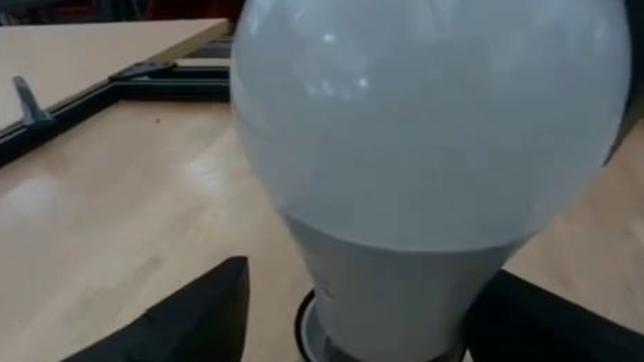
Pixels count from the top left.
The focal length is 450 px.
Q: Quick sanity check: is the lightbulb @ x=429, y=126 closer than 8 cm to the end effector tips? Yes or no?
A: yes
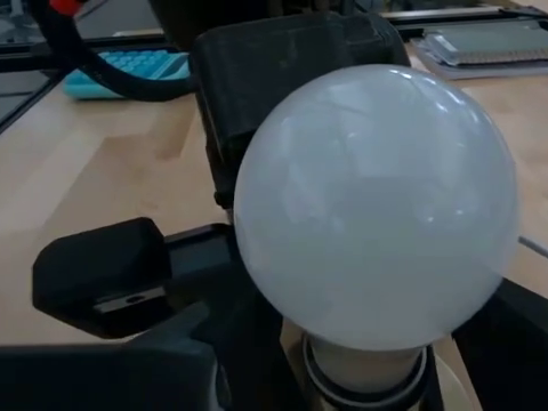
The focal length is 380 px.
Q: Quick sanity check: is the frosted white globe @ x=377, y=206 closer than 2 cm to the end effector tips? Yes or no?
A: no
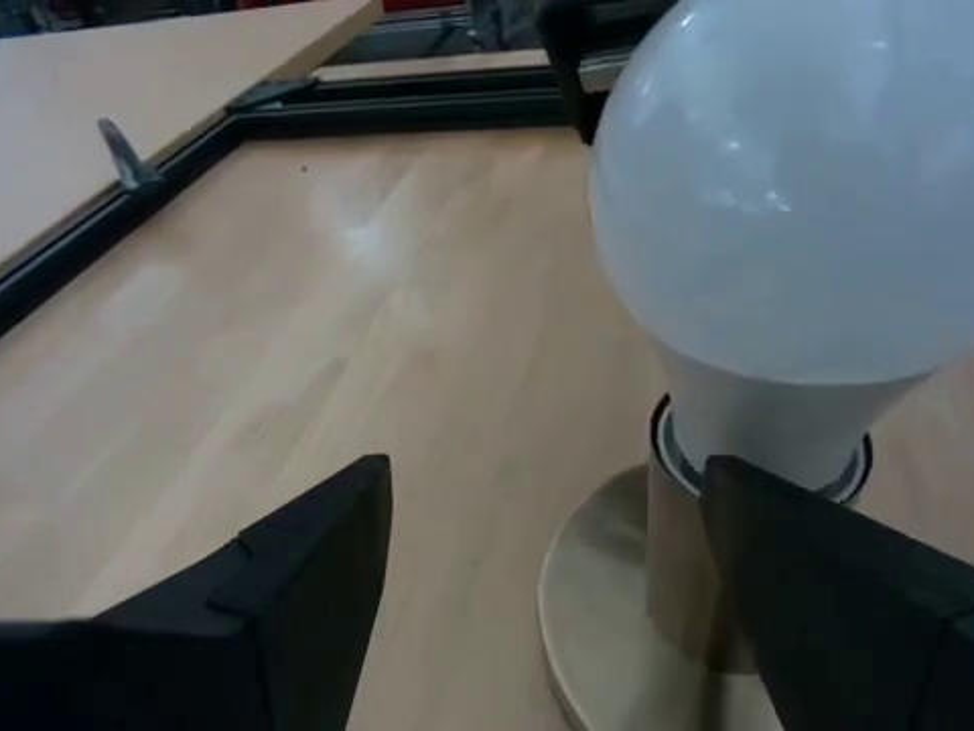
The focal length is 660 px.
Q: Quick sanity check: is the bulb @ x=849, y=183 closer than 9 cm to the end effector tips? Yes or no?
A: yes
